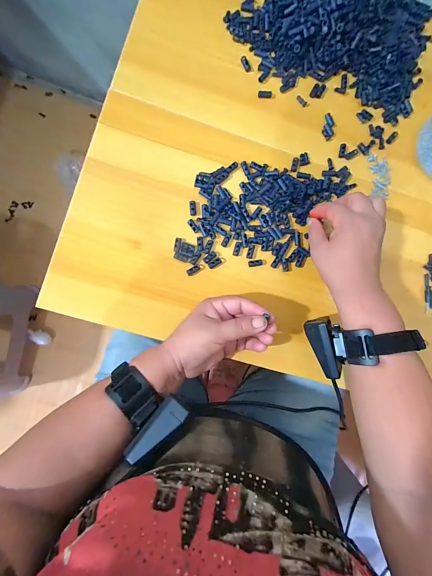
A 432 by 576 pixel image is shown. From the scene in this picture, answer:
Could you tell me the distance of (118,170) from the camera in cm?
33.6

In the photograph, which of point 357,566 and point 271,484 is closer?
point 357,566

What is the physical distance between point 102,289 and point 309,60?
416mm

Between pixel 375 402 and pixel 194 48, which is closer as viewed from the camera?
pixel 375 402

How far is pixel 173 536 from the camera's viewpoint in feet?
0.56

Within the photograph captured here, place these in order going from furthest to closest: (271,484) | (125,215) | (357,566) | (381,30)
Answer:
(381,30), (125,215), (271,484), (357,566)

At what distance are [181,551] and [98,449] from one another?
118mm

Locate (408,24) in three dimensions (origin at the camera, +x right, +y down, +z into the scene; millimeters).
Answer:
(280, -384, 380)

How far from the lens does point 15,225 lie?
0.82 m

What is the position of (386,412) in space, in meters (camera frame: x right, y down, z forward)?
(0.159, 0.116, 0.243)

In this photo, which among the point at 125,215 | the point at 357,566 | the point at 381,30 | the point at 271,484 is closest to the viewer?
the point at 357,566

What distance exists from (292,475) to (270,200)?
316mm

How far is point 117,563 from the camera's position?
14.9cm

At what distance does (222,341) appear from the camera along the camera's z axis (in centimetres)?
27.4

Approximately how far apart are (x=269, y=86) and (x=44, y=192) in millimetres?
790

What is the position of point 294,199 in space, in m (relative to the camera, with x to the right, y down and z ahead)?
(0.104, -0.118, 0.349)

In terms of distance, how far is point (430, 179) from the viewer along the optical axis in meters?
0.37

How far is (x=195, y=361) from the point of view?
10.99 inches

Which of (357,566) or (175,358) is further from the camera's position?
(175,358)

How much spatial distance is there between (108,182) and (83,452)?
0.972 ft

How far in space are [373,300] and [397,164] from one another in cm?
24.1

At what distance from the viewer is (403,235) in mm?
375

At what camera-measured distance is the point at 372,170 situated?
1.224 feet
